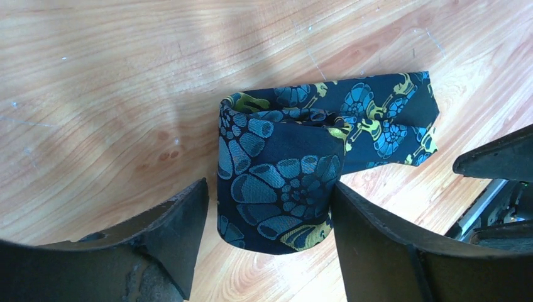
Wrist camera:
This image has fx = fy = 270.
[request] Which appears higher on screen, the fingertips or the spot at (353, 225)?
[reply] the fingertips
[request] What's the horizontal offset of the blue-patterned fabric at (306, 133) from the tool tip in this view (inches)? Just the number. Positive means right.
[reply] 0.6
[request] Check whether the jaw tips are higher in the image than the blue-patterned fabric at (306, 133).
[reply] no
